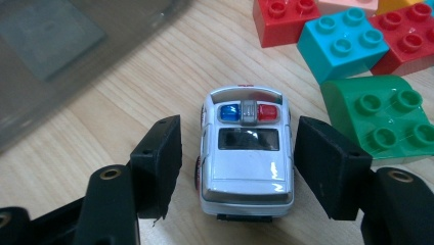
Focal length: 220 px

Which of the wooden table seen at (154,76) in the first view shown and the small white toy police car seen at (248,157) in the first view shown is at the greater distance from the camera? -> wooden table
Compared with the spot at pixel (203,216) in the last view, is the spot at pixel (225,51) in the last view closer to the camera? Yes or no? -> No
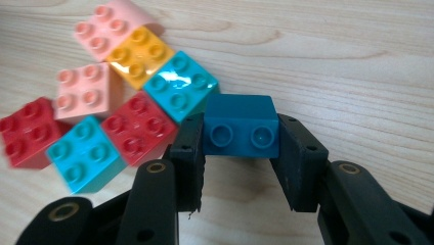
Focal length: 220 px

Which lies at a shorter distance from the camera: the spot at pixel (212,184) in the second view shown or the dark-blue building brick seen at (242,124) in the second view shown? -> dark-blue building brick seen at (242,124) in the second view shown
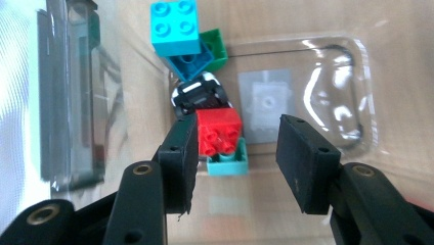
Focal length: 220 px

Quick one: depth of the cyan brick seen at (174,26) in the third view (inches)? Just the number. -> 6
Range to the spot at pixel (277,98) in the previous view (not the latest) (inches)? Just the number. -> 5
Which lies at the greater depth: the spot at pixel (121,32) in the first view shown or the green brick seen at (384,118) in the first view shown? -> spot at pixel (121,32) in the first view shown
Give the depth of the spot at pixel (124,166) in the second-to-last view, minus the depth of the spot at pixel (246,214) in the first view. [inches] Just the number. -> 2
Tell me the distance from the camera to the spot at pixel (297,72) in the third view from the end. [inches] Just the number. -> 5
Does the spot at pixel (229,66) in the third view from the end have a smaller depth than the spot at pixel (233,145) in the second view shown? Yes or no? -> No
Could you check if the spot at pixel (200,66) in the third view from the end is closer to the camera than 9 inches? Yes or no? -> Yes
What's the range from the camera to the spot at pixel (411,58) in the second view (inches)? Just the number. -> 5
